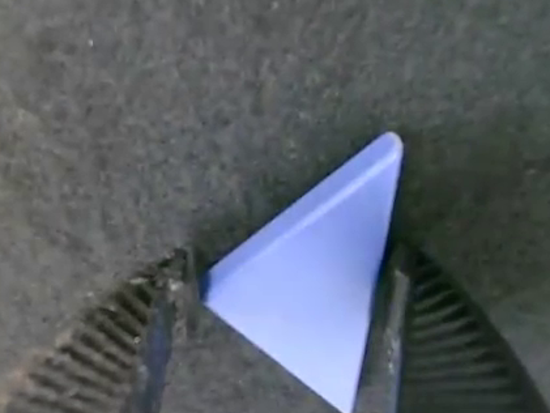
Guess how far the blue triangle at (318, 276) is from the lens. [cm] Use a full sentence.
The distance from the camera to the blue triangle at (318, 276) is 12.0 centimeters.
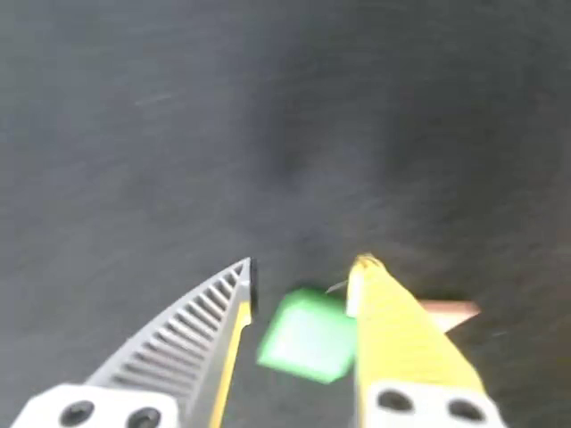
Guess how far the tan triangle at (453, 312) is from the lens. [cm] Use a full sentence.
The distance from the camera to the tan triangle at (453, 312) is 16.3 centimeters.
